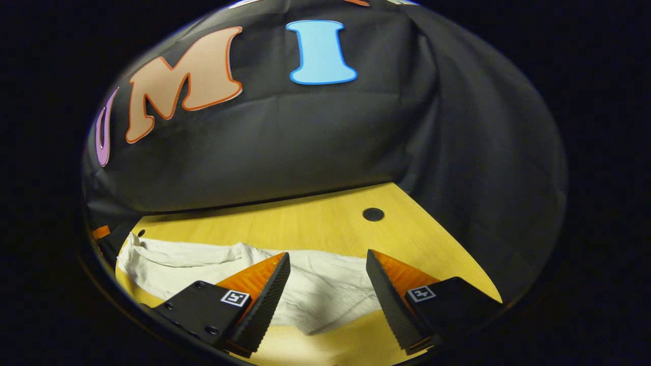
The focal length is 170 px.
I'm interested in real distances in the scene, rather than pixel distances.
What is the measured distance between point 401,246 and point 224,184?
17.48 inches

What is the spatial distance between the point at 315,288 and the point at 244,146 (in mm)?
356

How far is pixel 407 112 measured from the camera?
40.6 cm

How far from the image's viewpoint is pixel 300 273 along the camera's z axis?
239 mm

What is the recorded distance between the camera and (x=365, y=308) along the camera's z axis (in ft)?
0.551

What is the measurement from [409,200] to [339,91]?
37.4cm

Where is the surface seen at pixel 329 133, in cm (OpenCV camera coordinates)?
(0.7, -14.5, 37.5)

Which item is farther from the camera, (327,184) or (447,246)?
(327,184)

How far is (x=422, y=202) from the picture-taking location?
58.0 cm

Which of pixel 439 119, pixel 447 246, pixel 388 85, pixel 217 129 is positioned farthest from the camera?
pixel 439 119

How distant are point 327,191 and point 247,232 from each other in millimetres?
255

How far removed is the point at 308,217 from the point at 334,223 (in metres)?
0.070

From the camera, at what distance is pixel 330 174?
43.5cm

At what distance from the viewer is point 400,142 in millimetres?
450

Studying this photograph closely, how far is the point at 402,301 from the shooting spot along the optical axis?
0.200ft

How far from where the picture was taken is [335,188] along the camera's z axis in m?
0.469

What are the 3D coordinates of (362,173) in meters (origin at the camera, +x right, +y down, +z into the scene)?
(0.103, -0.045, 0.463)

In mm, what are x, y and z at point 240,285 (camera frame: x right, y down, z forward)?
(-56, 72, 78)

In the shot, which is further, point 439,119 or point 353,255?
point 439,119

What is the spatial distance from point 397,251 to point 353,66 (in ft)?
1.636

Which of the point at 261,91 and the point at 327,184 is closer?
the point at 261,91

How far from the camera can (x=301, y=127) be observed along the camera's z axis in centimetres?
35.1

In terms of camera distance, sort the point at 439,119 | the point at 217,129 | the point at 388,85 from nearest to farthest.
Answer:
the point at 217,129 < the point at 388,85 < the point at 439,119
